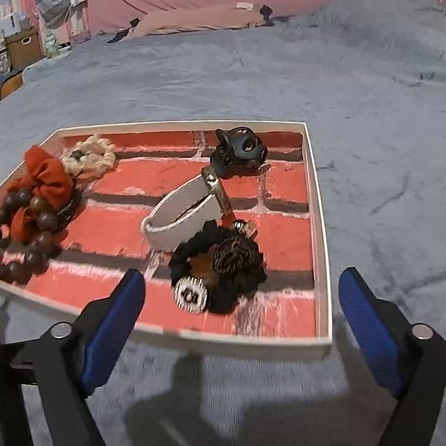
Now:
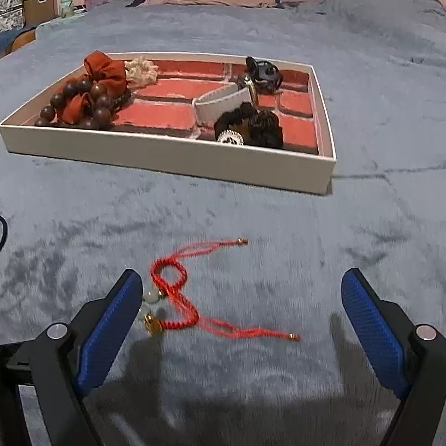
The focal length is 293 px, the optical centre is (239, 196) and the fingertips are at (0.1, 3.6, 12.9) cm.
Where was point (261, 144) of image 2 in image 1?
[232, 299]
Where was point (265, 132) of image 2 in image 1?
[237, 275]
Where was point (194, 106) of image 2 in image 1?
[144, 229]
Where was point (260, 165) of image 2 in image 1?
[232, 345]
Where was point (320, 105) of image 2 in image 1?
[316, 202]
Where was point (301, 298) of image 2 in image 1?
out of view
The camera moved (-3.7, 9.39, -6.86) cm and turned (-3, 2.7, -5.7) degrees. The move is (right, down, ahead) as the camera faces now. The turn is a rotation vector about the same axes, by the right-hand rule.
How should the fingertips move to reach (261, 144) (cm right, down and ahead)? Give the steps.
In image 1: (232, 299)
Lens distortion: small
Without the rotation = (232, 299) rotated by (3, -2.7, 5.7) degrees = (209, 281)
Disparity in y = 281 − 144 = 137 px
Pixels from centre = 281 − 196 = 85 px
Depth = (focal length × move down − pixels from centre × move ahead) / disparity = (293 × 9.39 − 85 × (-6.86)) / 137 = (2751.27 − (-583.1)) / 137 = 3334.37 / 137 = 24.3 cm
Right of the camera = (x − centre x) × depth / focal length = (261 − 239) × 24.3 / 293 = 1.8 cm
Down from the camera = (y − centre y) × depth / focal length = (144 − 196) × 24.3 / 293 = -4.3 cm
From the fingertips = (right, down, depth) − fingertips = (1.8, -4.3, 24.3) − (0.1, 3.6, 12.9) = (1.7, -7.9, 11.4) cm
Between the fingers? no
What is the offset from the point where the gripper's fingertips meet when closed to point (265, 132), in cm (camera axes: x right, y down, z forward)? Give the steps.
In image 1: (237, 275)
Lens distortion: small
Without the rotation = (237, 275) rotated by (3, -2.7, 5.7) degrees = (216, 258)
Disparity in y = 258 − 132 = 126 px
Pixels from centre = 258 − 196 = 62 px
Depth = (focal length × move down − pixels from centre × move ahead) / disparity = (293 × 9.39 − 62 × (-6.86)) / 126 = (2751.27 − (-425.32)) / 126 = 3176.59 / 126 = 25.2 cm
Right of the camera = (x − centre x) × depth / focal length = (265 − 239) × 25.2 / 293 = 2.2 cm
Down from the camera = (y − centre y) × depth / focal length = (132 − 196) × 25.2 / 293 = -5.5 cm
From the fingertips = (right, down, depth) − fingertips = (2.2, -5.5, 25.2) − (0.1, 3.6, 12.9) = (2.1, -9.1, 12.3) cm
Between the fingers? no
